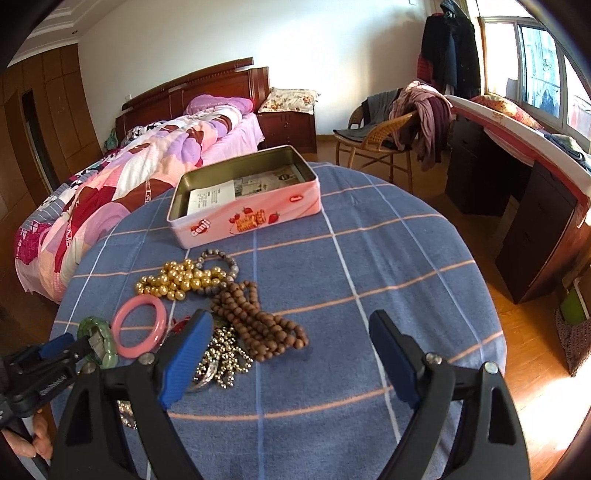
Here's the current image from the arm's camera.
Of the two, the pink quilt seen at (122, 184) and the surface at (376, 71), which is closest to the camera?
The pink quilt seen at (122, 184), it seems.
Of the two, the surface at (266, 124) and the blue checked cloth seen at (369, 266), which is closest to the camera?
The blue checked cloth seen at (369, 266), it seems.
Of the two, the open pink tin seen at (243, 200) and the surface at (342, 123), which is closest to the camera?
The open pink tin seen at (243, 200), it seems.
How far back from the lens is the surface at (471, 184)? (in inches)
40.5 inches or so.
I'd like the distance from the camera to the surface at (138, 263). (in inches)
Roughly 10.6 inches from the viewpoint.
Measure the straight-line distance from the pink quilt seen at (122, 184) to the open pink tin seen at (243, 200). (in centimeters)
Straight line: 79.0 centimeters.
